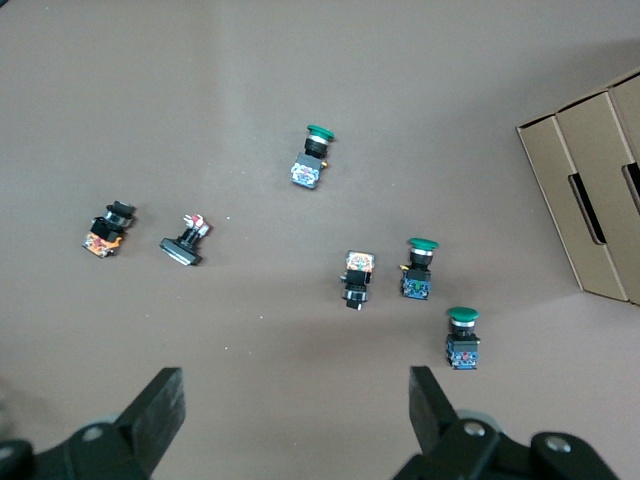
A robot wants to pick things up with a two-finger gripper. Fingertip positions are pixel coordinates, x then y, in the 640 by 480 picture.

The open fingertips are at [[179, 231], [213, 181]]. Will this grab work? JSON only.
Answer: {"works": false, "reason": "slips"}

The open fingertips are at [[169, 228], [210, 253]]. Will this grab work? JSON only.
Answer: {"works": true}

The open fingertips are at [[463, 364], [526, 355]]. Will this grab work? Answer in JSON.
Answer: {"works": false, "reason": "finger_hits_object"}

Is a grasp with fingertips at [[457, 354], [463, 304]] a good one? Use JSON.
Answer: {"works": false, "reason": "finger_hits_object"}

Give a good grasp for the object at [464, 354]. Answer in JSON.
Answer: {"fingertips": [[439, 335], [482, 336]]}

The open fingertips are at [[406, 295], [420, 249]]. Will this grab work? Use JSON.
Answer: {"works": false, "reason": "finger_hits_object"}

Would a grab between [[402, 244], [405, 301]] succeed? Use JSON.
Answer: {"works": true}

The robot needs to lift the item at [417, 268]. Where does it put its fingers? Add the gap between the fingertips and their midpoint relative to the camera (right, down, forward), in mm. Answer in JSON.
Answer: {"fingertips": [[394, 263], [435, 270]], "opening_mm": 57, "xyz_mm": [124, 35, 521]}

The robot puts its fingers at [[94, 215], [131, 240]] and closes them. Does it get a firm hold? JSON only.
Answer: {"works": true}

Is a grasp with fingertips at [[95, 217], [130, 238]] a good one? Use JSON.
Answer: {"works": true}

